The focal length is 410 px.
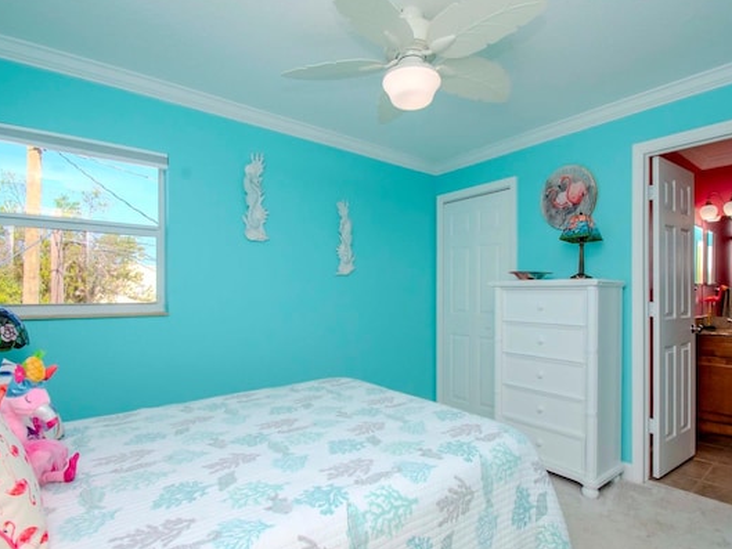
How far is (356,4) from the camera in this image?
1.29 metres

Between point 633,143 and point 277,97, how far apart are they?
2.28 metres

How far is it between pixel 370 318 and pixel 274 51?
2056 millimetres

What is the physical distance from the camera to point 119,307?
7.96 ft

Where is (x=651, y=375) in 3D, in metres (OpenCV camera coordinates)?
(1.84, 0.65, 2.56)

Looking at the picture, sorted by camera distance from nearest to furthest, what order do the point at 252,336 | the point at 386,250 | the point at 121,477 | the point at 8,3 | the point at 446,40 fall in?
the point at 121,477 → the point at 446,40 → the point at 8,3 → the point at 252,336 → the point at 386,250

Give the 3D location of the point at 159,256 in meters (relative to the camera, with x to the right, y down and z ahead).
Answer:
(-1.25, -0.10, 2.55)

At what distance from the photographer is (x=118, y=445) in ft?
4.82

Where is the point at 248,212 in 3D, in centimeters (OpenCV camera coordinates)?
(-79, -42, 283)

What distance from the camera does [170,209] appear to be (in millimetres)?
2571

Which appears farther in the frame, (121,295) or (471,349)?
(471,349)

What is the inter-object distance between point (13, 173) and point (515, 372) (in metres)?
3.13

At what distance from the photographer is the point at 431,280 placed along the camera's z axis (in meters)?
3.96

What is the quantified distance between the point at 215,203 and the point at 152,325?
0.85m

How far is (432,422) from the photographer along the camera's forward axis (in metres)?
1.66

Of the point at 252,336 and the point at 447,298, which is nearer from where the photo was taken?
the point at 252,336

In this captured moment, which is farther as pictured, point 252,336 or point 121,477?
point 252,336

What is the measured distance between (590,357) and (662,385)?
2.30 ft

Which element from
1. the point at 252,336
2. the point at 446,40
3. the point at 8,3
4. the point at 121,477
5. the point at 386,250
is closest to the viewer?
the point at 121,477

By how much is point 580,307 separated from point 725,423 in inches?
80.6

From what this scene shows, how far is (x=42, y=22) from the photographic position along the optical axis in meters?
1.99

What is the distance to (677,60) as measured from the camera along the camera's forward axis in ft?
7.02

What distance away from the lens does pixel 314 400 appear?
2.05 metres
